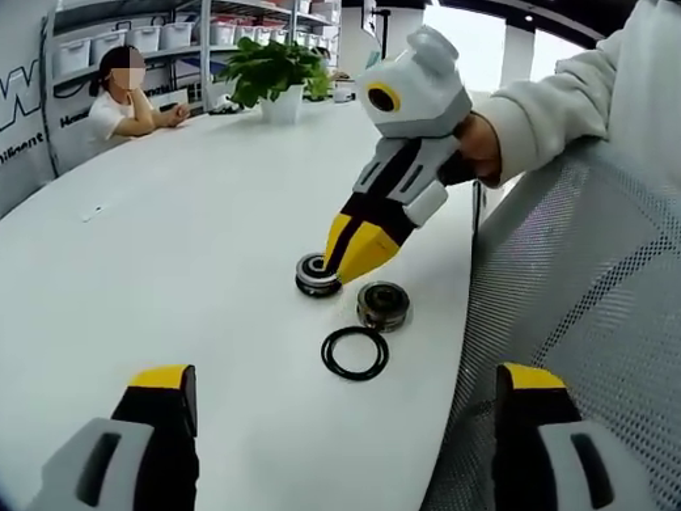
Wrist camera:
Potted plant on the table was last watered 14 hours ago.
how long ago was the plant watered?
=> 14 hours ago
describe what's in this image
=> A hand-held gripper with yellow and black fingers reaches for one of two round metal parts on a white table, with black rings nearby and a seated person, a plant and shelves behind.
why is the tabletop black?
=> It isn't black, the tabletop is white.
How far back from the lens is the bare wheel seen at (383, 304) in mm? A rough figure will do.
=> Approximately 215 mm.
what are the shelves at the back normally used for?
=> storing bins and supplies
